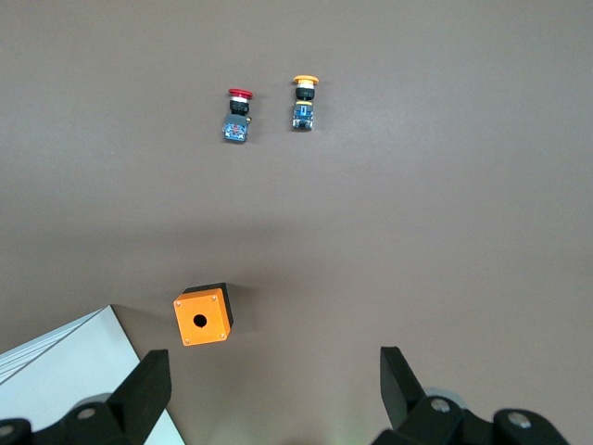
Query: Tell me if the spot at pixel (233,78) is nearer to the camera than 0.4 m. Answer yes or no.
Result: no
Query: What distance is the spot at pixel (350,375) from the camera at? No need to be exact.
Result: about 0.65 m
Query: Of the spot at pixel (544,124) and the spot at pixel (59,342), which sits deeper in the scene?
Result: the spot at pixel (544,124)
Query: i need the depth for the spot at pixel (64,19)
No need to be exact.
Result: about 0.56 m
Query: How far does the spot at pixel (254,177) lie from the point of view of this shot? No need to be exact.
Result: about 0.59 m
Query: what is distance of the spot at pixel (220,260) to the camera
No need to be exact.
Result: about 0.62 m
